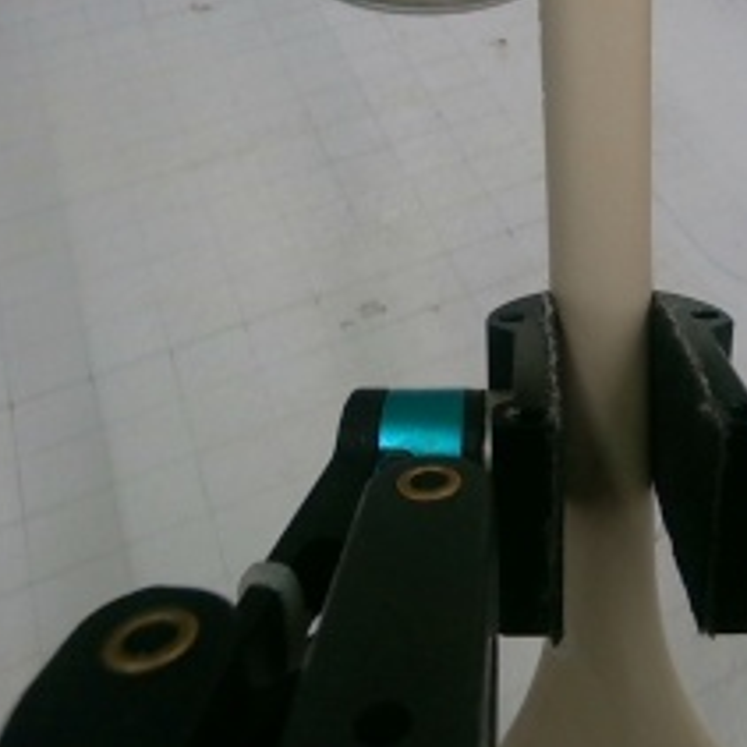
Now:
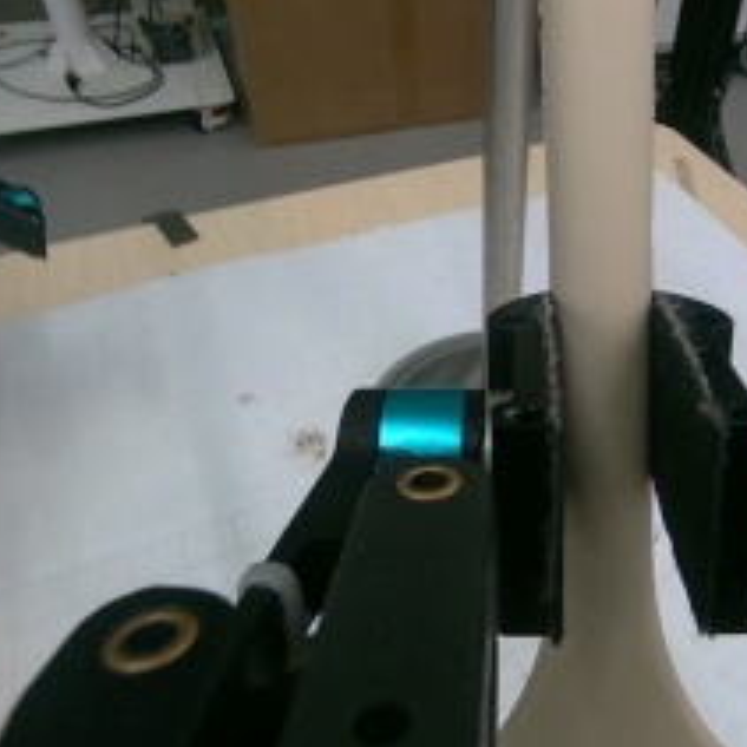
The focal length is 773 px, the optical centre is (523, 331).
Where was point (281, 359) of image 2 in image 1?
out of view
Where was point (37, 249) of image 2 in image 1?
out of view
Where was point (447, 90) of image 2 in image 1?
out of view
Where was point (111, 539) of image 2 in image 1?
[7, 11]
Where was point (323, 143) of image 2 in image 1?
out of view
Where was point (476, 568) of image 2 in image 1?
on the gripper
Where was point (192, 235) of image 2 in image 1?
out of view
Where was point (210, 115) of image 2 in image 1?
out of view
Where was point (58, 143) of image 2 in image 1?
out of view
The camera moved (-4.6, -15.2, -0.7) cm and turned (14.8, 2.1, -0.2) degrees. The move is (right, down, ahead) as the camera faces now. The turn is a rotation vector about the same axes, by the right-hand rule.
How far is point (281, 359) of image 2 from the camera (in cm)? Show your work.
In image 1: out of view, so can't triangulate
Estimated depth ≈ 45.7 cm
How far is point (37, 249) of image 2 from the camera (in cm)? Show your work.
In image 1: out of view, so can't triangulate
Estimated depth ≈ 36.3 cm
